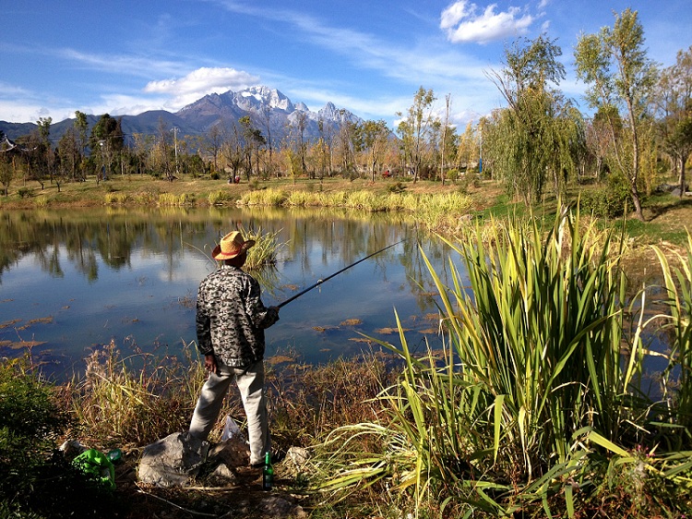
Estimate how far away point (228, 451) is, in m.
3.242
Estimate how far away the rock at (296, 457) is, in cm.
308.2
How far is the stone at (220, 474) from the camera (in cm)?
289.3
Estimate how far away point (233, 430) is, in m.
3.424
